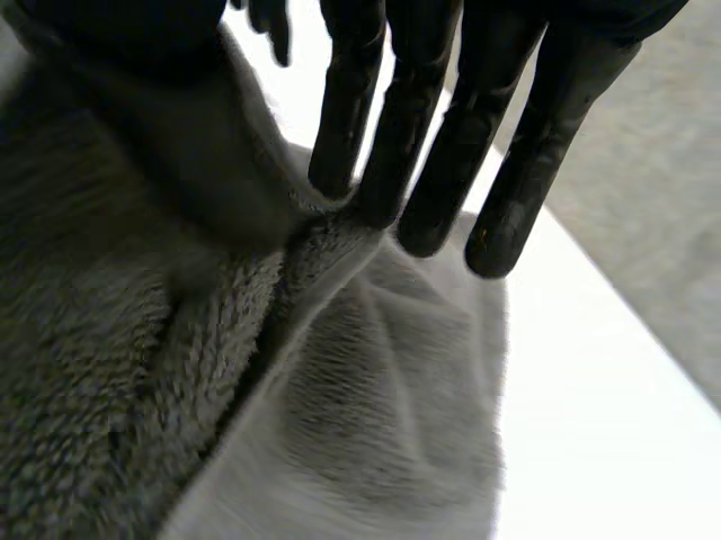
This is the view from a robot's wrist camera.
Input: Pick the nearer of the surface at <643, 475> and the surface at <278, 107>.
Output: The surface at <643, 475>.
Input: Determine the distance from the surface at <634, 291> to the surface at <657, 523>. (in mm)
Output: 322 mm.
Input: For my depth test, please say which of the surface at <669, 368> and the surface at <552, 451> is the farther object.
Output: The surface at <669, 368>.
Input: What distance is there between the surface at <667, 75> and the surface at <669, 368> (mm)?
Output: 365 mm.
